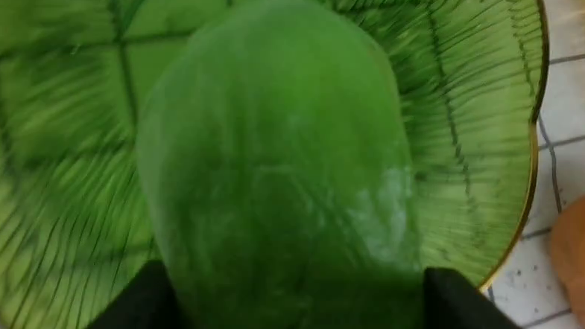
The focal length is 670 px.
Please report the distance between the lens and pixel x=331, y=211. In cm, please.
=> Roughly 9.6 centimeters.
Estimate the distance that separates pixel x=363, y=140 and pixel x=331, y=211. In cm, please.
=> Roughly 1.3 centimeters.
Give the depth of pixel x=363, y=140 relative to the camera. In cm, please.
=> I'd estimate 10.1 centimeters.
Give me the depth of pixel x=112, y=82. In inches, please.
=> Its depth is about 10.3 inches.
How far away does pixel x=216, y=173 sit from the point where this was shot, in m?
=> It's about 0.097 meters away.
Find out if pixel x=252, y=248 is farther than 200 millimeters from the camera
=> no
